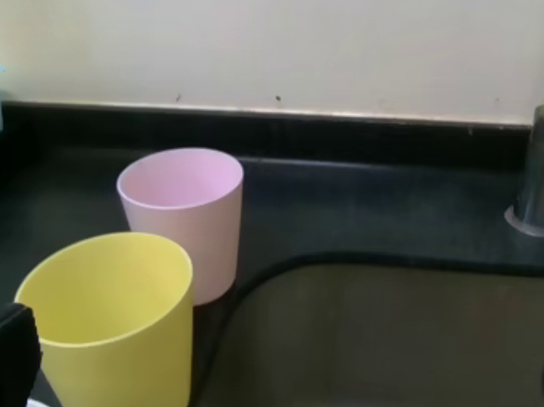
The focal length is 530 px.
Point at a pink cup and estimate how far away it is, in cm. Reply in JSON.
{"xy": [182, 186], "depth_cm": 35.5}
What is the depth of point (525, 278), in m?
0.372
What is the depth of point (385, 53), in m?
0.474
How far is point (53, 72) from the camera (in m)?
0.529
